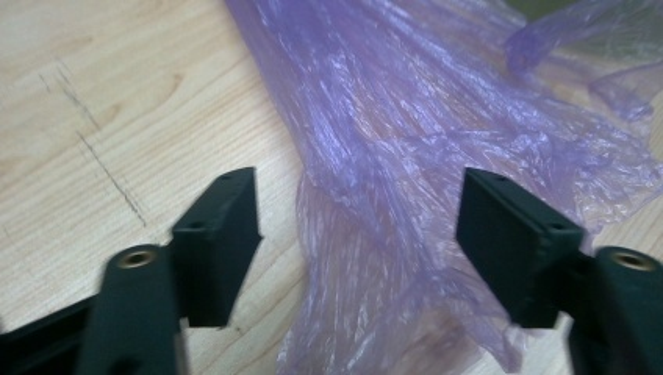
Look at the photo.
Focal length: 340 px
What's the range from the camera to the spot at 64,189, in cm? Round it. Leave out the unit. 14
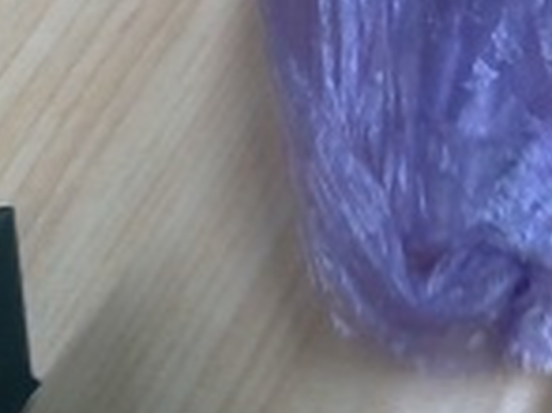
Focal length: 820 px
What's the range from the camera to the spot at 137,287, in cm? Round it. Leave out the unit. 11
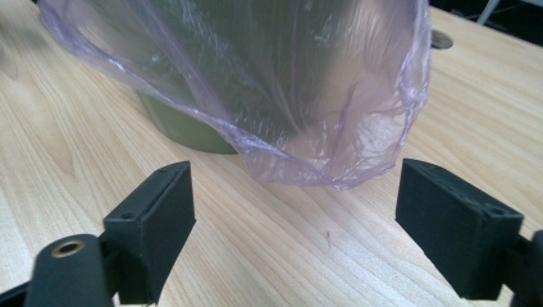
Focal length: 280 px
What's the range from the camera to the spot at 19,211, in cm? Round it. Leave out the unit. 18
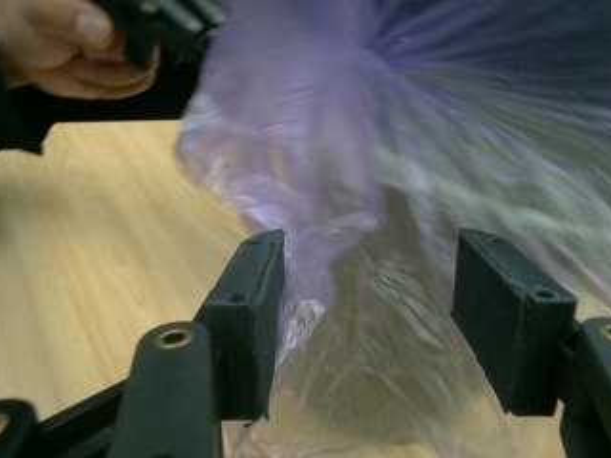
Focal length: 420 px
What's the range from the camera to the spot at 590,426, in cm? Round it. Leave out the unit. 6
